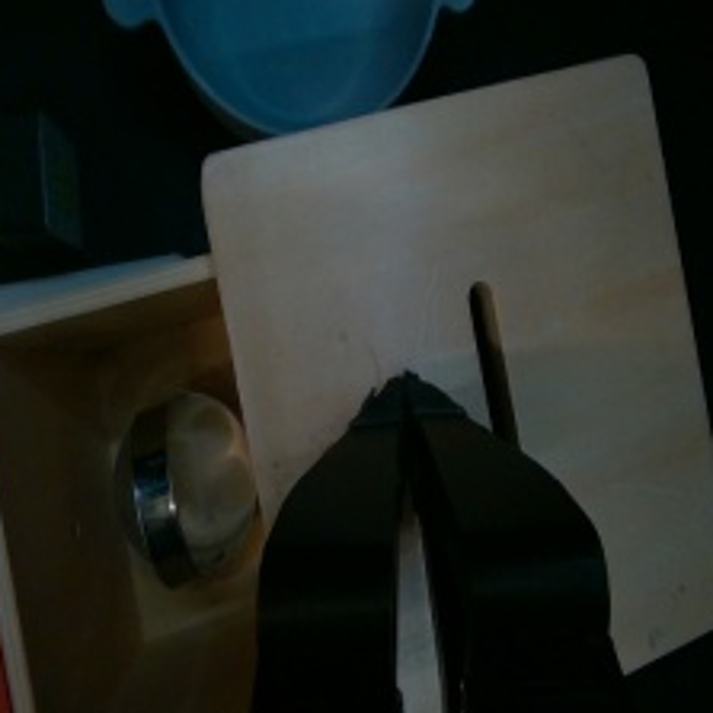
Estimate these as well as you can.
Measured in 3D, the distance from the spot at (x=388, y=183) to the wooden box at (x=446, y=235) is 1.9 cm.
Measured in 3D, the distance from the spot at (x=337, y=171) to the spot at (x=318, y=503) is 7.3 cm.
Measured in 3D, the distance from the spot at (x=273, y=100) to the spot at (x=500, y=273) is 15.0 cm.
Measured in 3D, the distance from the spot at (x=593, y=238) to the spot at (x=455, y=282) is 4.4 cm.
